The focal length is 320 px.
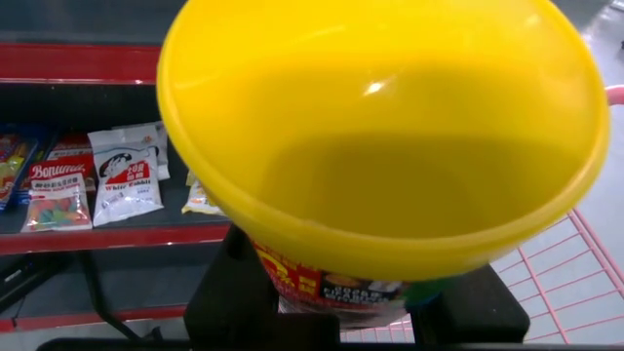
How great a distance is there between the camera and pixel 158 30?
34.2 cm

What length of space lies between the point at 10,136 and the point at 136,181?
0.322 m

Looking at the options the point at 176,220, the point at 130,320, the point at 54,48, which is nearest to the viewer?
the point at 54,48

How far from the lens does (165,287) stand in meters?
0.936

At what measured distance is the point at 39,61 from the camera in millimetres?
319

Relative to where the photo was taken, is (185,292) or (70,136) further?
(185,292)

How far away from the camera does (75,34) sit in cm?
32.6

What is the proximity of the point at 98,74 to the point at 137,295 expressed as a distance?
798 millimetres

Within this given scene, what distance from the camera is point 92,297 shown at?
897 mm

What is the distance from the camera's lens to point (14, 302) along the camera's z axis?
34.80 inches

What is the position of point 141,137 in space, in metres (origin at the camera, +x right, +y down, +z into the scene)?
(-0.386, -0.088, 0.706)

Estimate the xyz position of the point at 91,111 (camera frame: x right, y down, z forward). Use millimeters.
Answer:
(-526, -155, 738)

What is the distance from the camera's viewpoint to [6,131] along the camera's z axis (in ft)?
2.308

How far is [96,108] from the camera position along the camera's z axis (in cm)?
73.3

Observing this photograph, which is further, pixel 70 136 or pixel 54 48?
pixel 70 136

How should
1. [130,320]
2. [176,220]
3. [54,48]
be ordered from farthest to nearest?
[130,320] > [176,220] > [54,48]

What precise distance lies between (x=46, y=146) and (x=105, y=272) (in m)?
0.430

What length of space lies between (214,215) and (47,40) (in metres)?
0.408

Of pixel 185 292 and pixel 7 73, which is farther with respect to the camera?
pixel 185 292

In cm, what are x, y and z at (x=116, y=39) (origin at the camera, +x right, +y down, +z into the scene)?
(-20.5, -14.3, 32.5)

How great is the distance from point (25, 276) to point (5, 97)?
52.8cm

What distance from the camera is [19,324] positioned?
34.49 inches

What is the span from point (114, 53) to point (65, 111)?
0.552m
